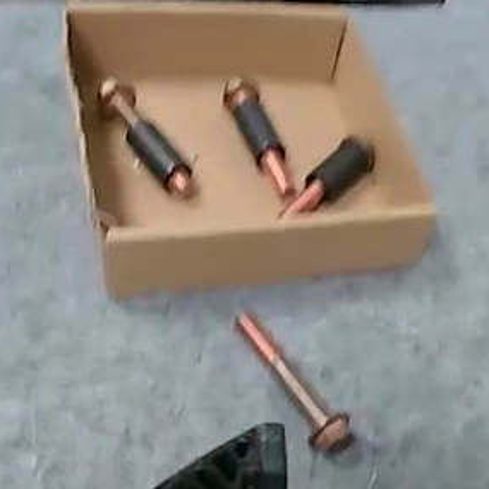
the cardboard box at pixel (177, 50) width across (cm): 15.7
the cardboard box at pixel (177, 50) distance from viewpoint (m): 0.408
